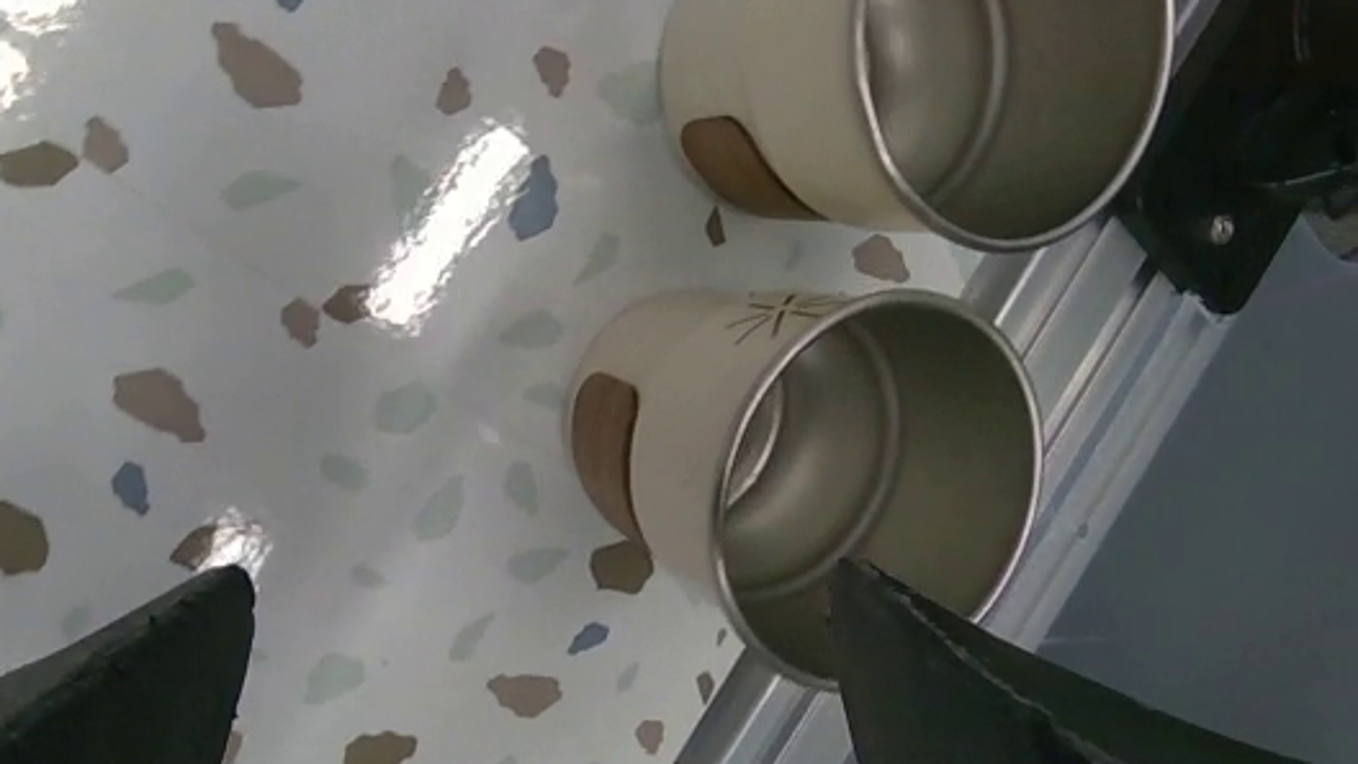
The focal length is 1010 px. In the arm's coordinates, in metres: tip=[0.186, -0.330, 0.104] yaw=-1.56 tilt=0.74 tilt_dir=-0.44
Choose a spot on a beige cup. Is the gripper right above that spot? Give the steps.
Beige cup: pixel (898, 415)
Spot straight below the gripper: (403, 442)
Error right in the image: about 0.105 m
Error up in the image: about 0.008 m
Image right, in the arm's axes = (cos(yaw), sin(yaw)) = (cos(-1.56), sin(-1.56)) = (0.011, -1.000)
Image up, in the arm's axes = (-sin(yaw), cos(yaw)) = (1.000, 0.011)
Move = error right * image right + error up * image up = 0.105 * (0.011, -1.000) + 0.008 * (1.000, 0.011) = (0.009, -0.105) m
Target = tip + move = (0.186, -0.330) + (0.009, -0.105) = (0.195, -0.435) m
Length of the move = sqrt(0.009^2 + (-0.105)^2) = 0.105 m
Lined up (within 0.02 m)? 0.105 >= 0.02, so no
